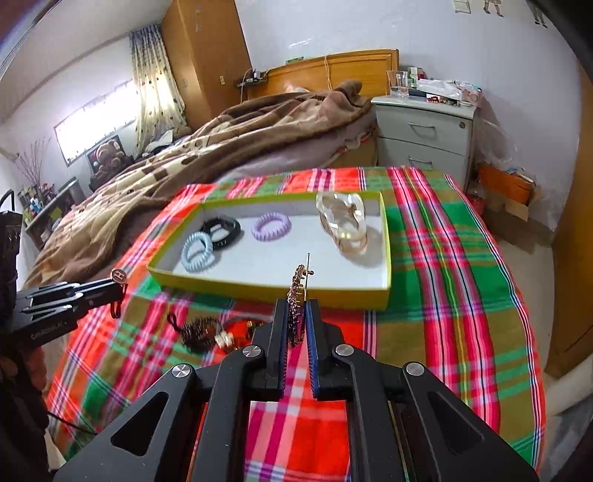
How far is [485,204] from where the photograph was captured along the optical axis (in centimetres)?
71.7

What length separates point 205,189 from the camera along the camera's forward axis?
0.450 meters

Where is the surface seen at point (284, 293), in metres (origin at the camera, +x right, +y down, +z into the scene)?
(-0.009, 0.037, 0.191)

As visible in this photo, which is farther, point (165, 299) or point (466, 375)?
point (165, 299)

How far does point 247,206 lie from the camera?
0.327m

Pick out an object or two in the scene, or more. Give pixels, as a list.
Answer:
- yellow-rimmed shallow box (274, 293)
- stiff rhinestone hair clip (297, 293)

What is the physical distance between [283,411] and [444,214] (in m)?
0.286

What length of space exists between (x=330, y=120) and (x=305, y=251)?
686mm

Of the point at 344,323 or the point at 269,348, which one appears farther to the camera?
the point at 344,323

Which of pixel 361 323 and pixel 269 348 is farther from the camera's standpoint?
pixel 361 323

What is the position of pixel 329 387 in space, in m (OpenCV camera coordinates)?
(0.011, 0.044, 0.062)

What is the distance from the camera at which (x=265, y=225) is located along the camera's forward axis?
310 mm

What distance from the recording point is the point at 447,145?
24.09 inches

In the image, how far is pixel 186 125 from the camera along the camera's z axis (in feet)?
6.955

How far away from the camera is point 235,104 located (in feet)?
5.701

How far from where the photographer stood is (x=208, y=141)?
100.2cm

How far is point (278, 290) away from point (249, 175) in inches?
19.28
